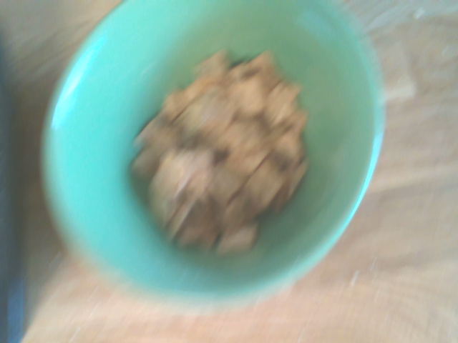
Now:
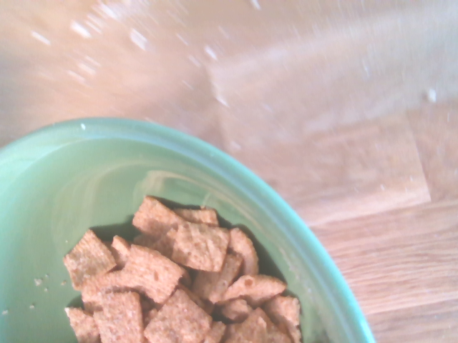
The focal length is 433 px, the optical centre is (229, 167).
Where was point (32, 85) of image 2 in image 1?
out of view
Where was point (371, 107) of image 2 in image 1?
[369, 21]
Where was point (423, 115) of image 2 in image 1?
[410, 29]
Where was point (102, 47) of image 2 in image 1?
out of view
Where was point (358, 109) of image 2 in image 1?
[359, 23]
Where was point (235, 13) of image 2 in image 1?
out of view
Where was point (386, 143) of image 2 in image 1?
[381, 51]
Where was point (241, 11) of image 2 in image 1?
out of view
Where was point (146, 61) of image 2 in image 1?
out of view
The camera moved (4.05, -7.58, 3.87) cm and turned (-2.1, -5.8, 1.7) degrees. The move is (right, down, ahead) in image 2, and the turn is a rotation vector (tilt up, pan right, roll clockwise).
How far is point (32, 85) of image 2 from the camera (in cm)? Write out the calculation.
Same point in image 1: out of view, so can't triangulate
Depth by eye ≈ 26.0 cm
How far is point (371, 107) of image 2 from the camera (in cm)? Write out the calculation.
Same point in image 1: (369, 21)
Lens distortion: small
Corrected for the turn = (369, 21) rotated by (2.1, 5.8, -1.7) degrees = (417, -8)
Disparity in y = -8 − 107 = -115 px
Pixels from centre = -8 − 167 = -175 px
Depth = (focal length × move down − pixels from centre × move ahead) ÷ disparity = (433 × (-7.58) − (-175) × 3.87) ÷ (-115) = (-3282.14 − (-677.25)) ÷ (-115) = -2604.89 ÷ (-115) = 22.7 cm
